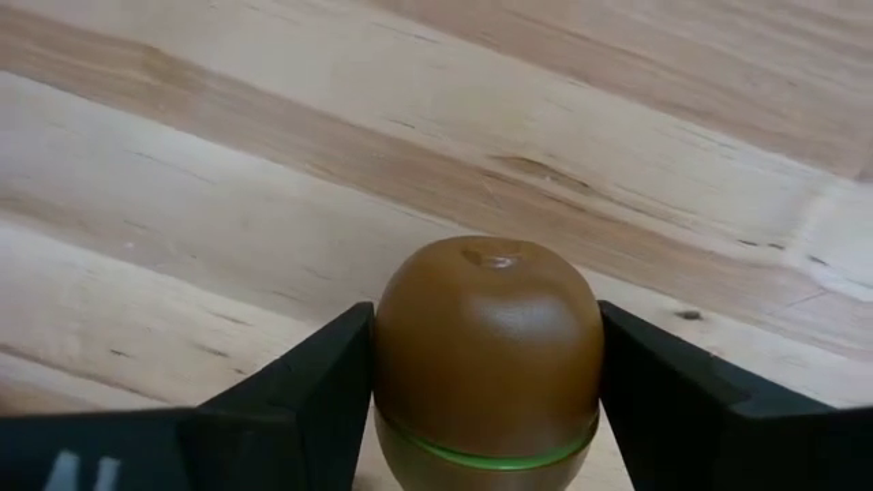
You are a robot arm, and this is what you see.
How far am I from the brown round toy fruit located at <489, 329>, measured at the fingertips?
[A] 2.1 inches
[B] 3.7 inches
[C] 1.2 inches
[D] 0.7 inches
[C] 1.2 inches
